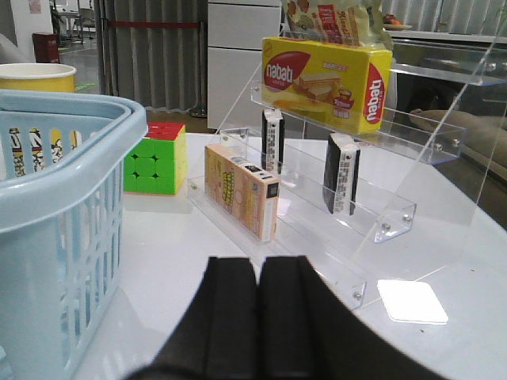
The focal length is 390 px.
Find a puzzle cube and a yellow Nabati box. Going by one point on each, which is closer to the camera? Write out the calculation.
Puzzle cube: at (156, 158), depth ~ 58.0 cm
Yellow Nabati box: at (329, 71), depth ~ 45.9 cm
Depths: 45.9 < 58.0
Answer: yellow Nabati box
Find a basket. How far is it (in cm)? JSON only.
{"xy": [55, 214], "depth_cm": 19.9}
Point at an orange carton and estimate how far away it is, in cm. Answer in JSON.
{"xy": [242, 191], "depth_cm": 50.3}
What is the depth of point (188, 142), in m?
0.838
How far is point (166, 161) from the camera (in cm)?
58.1
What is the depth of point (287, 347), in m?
0.078
